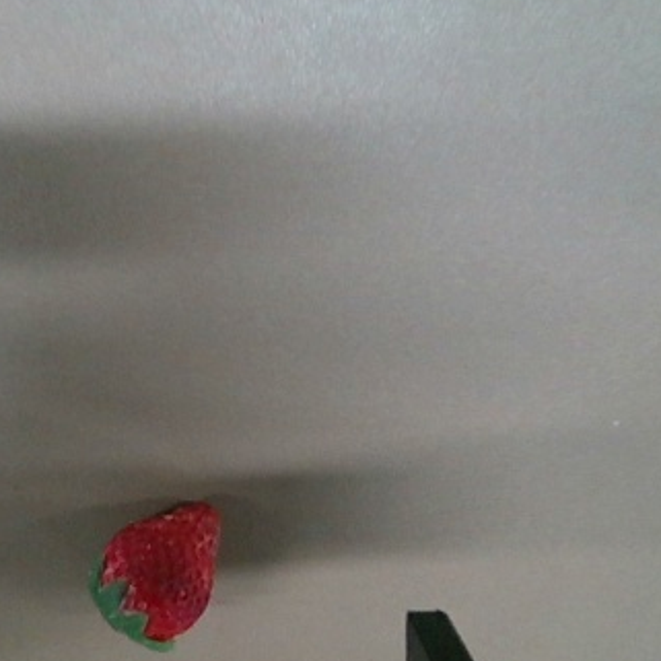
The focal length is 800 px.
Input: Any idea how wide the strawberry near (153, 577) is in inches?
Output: Approx. 1.1 in.
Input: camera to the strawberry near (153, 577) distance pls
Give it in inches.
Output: Approx. 8.0 in.
